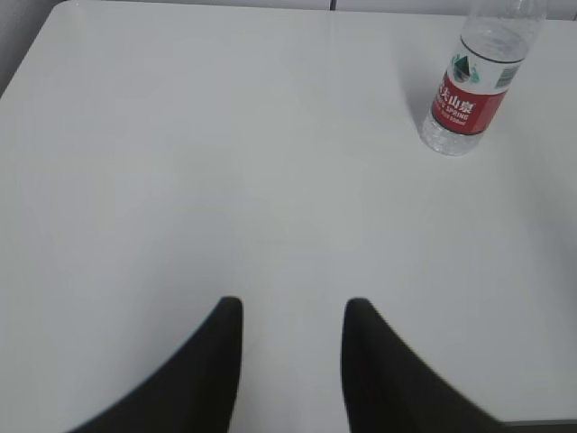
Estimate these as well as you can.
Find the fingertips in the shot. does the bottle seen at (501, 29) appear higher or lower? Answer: higher
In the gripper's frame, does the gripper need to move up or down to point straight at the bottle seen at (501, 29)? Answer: up
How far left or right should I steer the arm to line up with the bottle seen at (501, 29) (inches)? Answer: 7 inches to the right
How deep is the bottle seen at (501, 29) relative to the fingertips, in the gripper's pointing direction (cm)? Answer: 30 centimetres
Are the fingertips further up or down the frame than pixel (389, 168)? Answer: down
